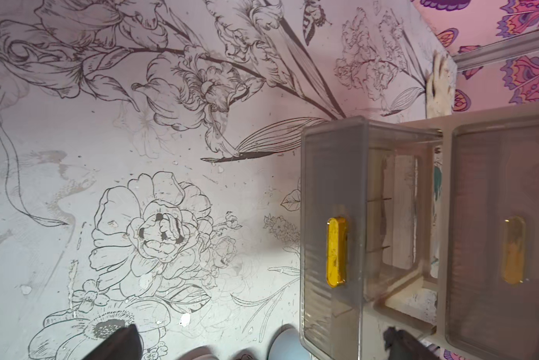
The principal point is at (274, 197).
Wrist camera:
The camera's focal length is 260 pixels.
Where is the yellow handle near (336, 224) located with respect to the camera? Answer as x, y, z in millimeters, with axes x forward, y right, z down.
(194, 54, 19)
